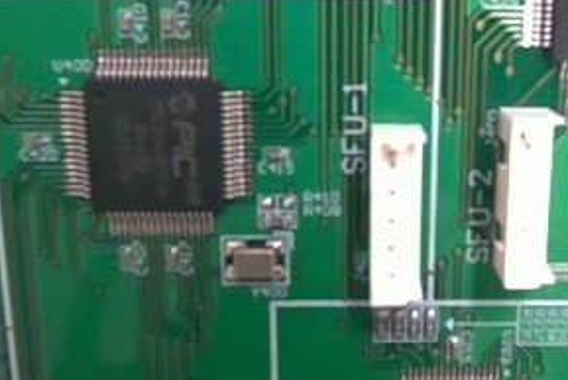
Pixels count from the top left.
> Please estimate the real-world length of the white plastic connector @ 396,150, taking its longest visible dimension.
0.013 m
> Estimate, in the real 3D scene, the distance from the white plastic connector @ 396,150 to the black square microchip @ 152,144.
0.018 m
